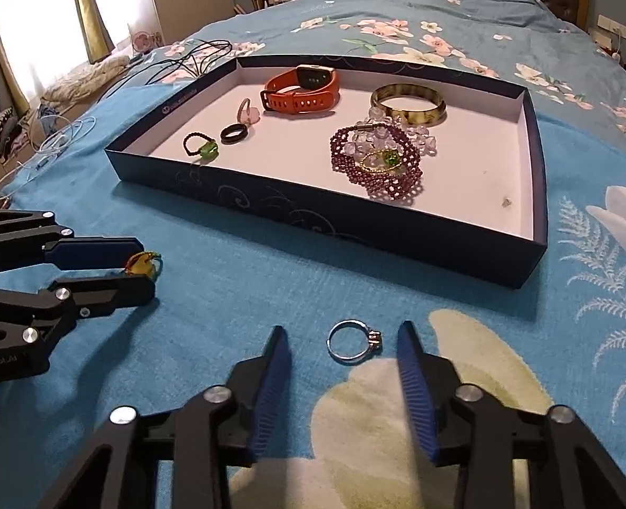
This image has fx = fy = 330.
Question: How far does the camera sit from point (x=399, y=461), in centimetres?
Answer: 9

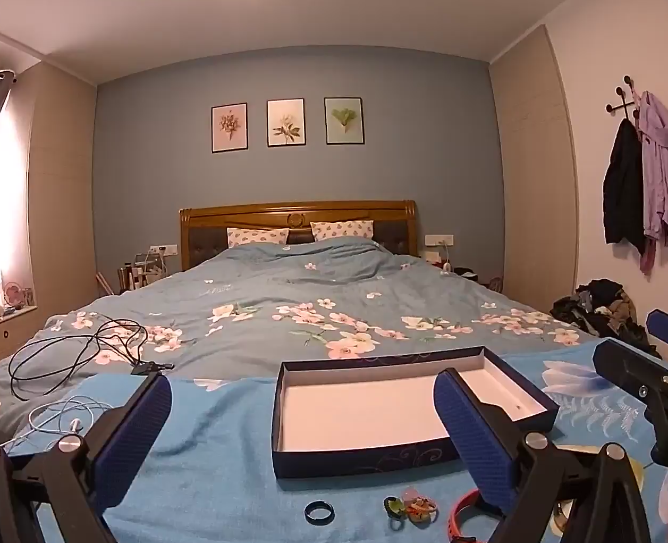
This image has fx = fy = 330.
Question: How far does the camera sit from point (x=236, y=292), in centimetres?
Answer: 112

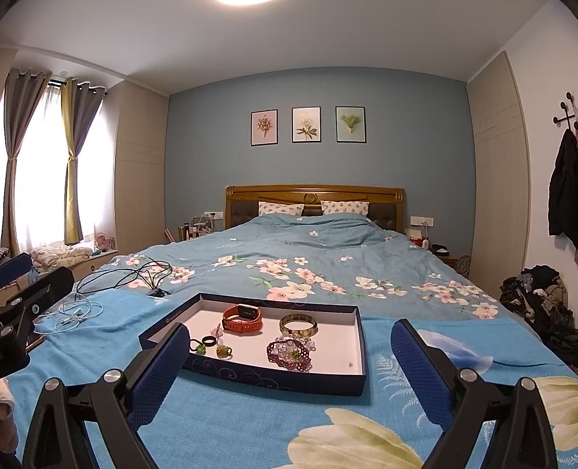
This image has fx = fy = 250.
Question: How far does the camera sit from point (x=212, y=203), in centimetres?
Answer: 273

